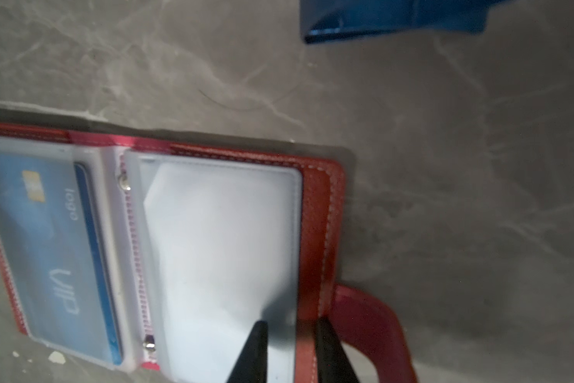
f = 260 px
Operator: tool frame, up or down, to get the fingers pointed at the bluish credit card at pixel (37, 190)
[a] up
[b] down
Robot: a
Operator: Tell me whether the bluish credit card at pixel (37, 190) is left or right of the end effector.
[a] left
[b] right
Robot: a
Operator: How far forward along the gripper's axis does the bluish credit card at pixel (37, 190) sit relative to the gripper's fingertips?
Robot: 1.7 cm
